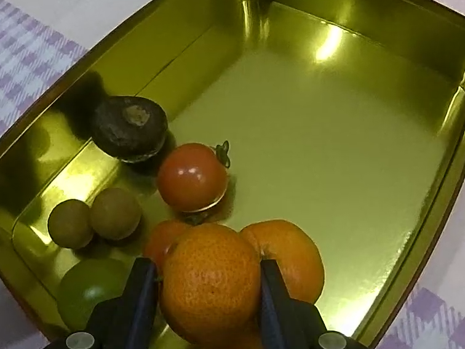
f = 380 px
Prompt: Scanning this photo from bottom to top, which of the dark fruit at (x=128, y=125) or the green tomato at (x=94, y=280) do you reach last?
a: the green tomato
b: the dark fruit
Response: b

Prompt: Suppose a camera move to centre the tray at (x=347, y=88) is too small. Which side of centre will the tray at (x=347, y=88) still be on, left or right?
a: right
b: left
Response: a

